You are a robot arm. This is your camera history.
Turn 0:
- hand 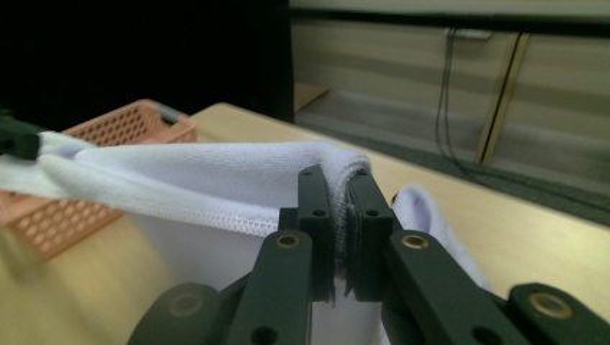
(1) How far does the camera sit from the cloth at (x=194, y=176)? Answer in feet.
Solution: Roughly 0.5ft
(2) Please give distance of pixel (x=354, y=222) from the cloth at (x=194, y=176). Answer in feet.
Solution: Roughly 0.3ft
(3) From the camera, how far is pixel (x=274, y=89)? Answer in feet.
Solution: Roughly 4.9ft
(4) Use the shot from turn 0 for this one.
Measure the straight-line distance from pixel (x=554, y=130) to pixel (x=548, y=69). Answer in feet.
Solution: Roughly 0.8ft
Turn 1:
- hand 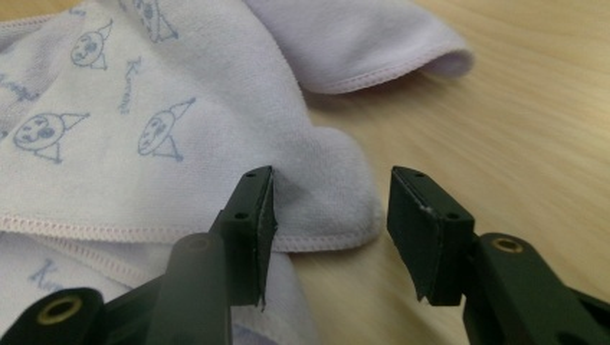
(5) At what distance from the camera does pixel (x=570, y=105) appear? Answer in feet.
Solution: Roughly 0.5ft
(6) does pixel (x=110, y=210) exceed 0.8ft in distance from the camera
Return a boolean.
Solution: False
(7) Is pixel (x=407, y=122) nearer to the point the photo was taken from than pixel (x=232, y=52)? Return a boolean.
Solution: False
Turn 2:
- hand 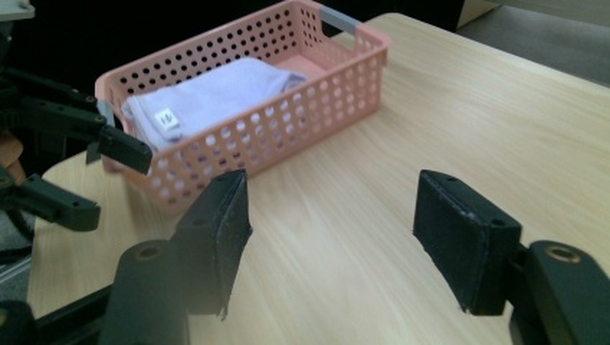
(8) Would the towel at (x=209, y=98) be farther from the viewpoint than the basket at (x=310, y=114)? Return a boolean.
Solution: True
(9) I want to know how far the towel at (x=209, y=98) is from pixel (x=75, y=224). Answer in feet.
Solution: Roughly 0.8ft
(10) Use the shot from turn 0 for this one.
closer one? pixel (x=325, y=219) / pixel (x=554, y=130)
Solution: Pixel (x=325, y=219)
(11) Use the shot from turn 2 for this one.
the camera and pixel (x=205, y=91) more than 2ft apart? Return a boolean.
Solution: False
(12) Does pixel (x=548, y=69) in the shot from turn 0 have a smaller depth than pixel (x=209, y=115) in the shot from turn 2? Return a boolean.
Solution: False
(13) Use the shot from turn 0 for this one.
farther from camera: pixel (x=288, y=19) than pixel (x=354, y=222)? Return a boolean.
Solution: True
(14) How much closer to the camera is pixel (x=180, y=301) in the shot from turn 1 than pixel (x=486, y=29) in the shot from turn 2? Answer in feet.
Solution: 5.2ft
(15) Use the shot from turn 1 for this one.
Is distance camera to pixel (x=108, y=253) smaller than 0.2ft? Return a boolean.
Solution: False
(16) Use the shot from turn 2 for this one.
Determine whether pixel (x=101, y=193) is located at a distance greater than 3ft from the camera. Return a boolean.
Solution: False
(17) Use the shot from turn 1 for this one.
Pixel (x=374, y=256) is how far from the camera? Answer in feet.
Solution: Roughly 0.4ft
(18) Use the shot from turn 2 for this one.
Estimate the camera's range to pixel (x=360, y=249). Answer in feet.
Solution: Roughly 0.9ft
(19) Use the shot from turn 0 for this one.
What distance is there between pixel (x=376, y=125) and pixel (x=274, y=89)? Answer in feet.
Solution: Roughly 2.3ft
